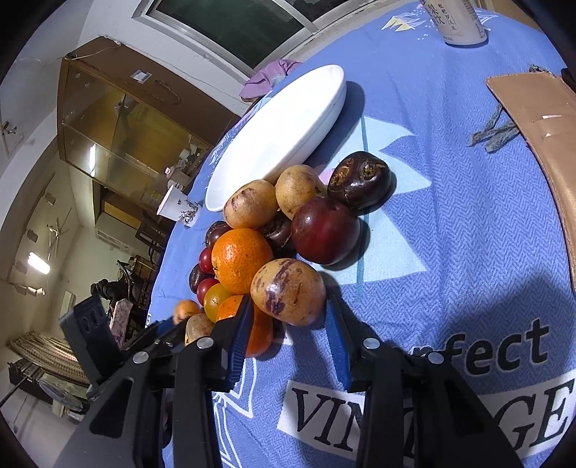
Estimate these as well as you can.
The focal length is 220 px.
camera range to the bright orange mandarin at pixel 241,259 (meters)	0.137
range to pixel 282,220 (meters)	0.166
camera-to-pixel 372,296 distance (meters)	0.110
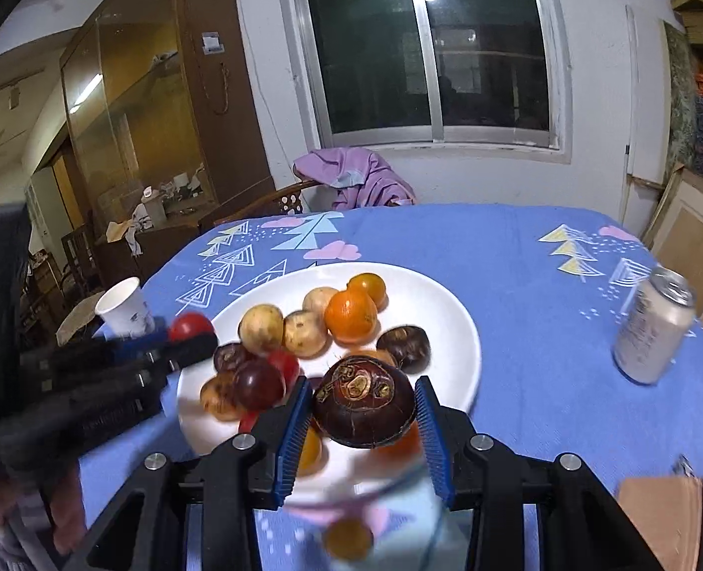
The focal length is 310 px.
camera range to the dark purple-brown round fruit at pixel 363,399 (meters)	0.108
range to the small tan fruit at pixel 346,538 (meters)	0.127
camera-to-pixel 463,295 distance (meters)	0.317
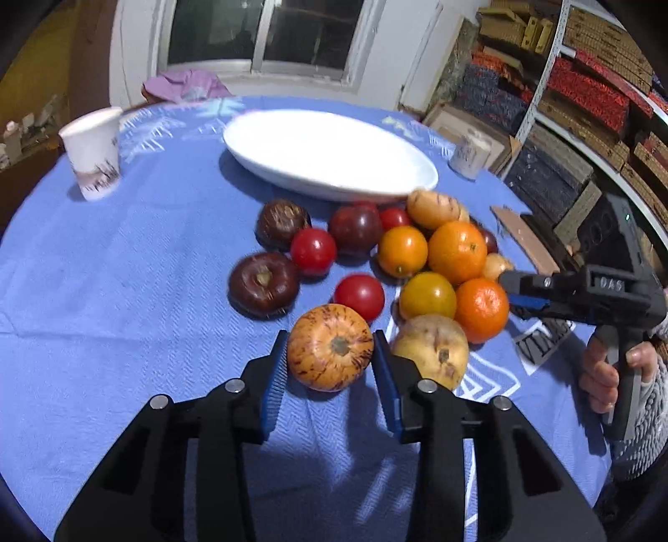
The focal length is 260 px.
camera range to the white oval ceramic dish at pixel 330,154 (meters)	0.302
range to the pale yellow fruit at pixel 430,352 (meters)	0.110
camera-to-pixel 261,273 distance (meters)	0.139
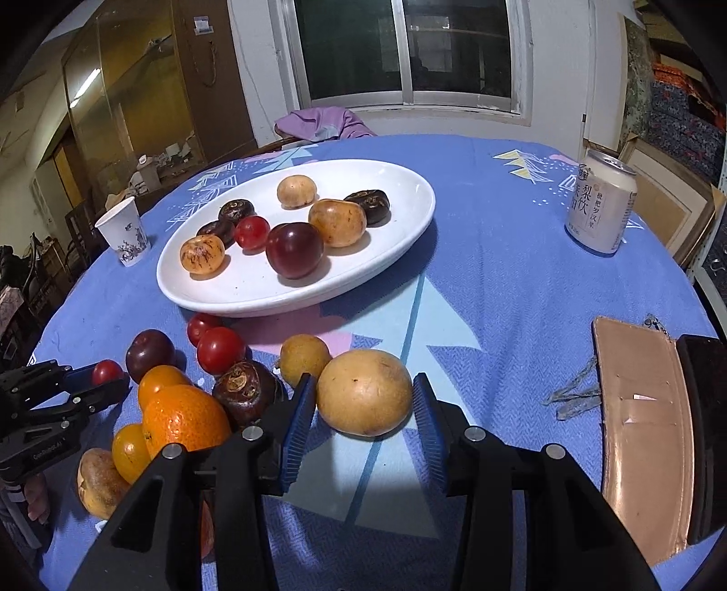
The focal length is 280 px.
camera range to the purple cloth at pixel 323,123 (meters)	0.905
range to pixel 131,261 (meters)	0.288
camera-to-large tan round fruit at pixel 364,396 distance (meters)	0.110
